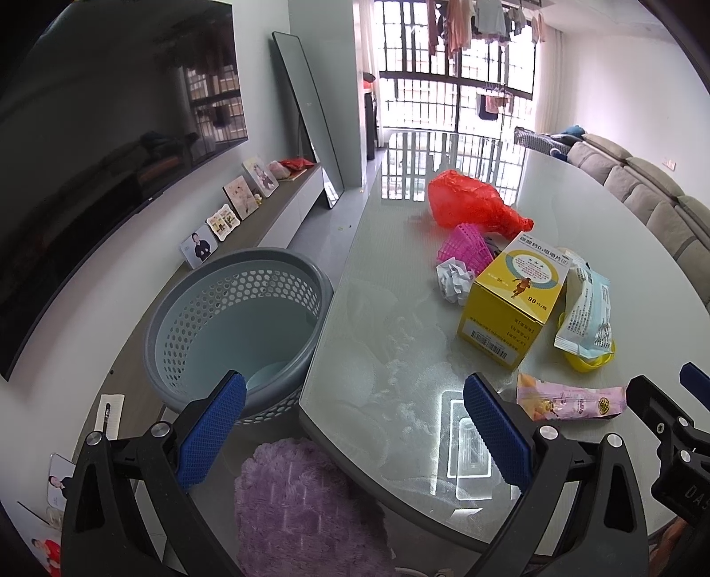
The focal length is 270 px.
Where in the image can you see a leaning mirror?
(306, 111)

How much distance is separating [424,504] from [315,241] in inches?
66.53

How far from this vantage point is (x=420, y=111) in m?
3.110

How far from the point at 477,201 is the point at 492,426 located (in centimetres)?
29.4

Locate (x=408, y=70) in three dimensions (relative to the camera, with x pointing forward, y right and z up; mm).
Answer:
(2712, 729, 3071)

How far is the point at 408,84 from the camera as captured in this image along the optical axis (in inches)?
113.06

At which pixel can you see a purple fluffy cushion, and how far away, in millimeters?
(302,506), 175 millimeters

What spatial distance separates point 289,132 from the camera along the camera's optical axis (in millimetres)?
1782

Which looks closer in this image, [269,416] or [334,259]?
[269,416]

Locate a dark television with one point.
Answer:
[111, 156]

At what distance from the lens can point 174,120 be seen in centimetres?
66.2

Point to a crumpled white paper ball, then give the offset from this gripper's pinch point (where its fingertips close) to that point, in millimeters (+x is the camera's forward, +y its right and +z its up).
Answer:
(453, 280), offset (120, 95, 50)

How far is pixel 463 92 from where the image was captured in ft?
9.080

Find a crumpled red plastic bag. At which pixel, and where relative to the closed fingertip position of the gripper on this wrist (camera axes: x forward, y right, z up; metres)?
(475, 204), offset (0.174, 0.151, 0.149)

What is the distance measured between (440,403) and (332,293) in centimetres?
17.4

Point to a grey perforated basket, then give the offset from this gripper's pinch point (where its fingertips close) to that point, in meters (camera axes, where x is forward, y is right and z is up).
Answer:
(235, 320), offset (0.311, -0.207, -0.007)

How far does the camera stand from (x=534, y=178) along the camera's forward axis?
0.574 meters

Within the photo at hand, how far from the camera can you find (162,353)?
293 millimetres

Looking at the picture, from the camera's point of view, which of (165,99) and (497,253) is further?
(165,99)

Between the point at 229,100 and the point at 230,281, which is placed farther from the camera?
the point at 229,100

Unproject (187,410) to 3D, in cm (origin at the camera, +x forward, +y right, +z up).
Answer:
(7.4, -5.7, -3.9)

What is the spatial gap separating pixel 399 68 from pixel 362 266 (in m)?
3.941

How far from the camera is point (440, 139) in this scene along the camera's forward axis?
2.793ft
